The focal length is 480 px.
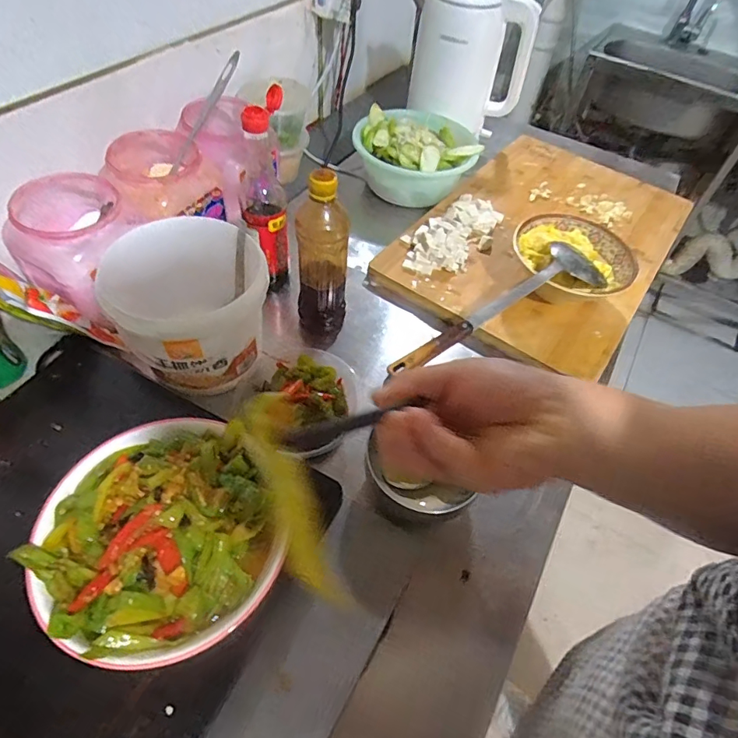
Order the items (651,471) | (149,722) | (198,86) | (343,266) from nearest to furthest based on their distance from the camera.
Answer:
1. (651,471)
2. (149,722)
3. (343,266)
4. (198,86)

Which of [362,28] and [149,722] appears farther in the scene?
[362,28]

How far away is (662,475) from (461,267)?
0.501m

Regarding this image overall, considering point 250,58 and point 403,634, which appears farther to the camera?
point 250,58

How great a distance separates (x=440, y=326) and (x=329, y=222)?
0.230 m

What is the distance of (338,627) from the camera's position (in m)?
0.429

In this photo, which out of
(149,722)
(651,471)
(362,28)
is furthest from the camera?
(362,28)

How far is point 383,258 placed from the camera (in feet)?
2.361

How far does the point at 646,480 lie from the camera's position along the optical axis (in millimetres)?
270

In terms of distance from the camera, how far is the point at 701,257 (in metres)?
1.710

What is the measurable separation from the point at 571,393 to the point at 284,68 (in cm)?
84.7

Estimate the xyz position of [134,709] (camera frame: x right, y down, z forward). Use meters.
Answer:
(-0.166, 0.241, 0.337)

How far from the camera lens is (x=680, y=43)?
60.06 inches

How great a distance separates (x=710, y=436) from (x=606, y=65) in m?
1.463

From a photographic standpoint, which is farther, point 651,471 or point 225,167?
point 225,167

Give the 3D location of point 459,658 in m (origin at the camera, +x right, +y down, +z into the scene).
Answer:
(0.117, 0.372, 0.614)

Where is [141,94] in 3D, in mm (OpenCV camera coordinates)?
(-320, -385, 670)

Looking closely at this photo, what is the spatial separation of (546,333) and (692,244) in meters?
1.443

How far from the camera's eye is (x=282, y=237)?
65.2 centimetres

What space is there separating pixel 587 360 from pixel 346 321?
33.0 centimetres

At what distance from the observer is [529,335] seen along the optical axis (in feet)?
2.161

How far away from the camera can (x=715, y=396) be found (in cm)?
174.0

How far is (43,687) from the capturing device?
0.340 meters
